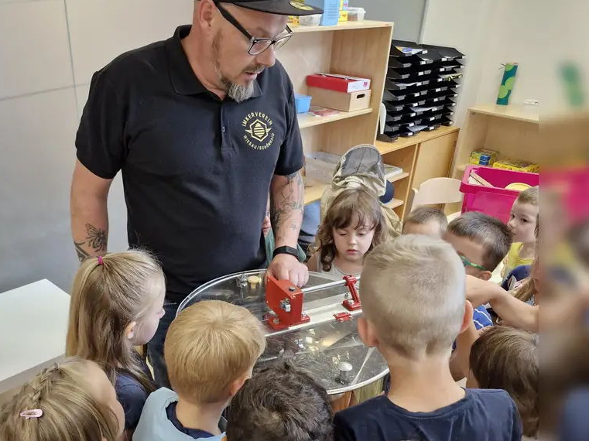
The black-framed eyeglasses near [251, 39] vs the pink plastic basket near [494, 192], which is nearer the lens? black-framed eyeglasses
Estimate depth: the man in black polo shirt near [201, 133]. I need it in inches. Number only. 54.4
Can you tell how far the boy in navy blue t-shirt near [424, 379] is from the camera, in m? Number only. 1.031
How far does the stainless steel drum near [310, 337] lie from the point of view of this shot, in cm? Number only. 130.4
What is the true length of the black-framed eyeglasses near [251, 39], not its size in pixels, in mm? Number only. 149
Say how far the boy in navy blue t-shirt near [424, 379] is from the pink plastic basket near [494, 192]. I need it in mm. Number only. 1262
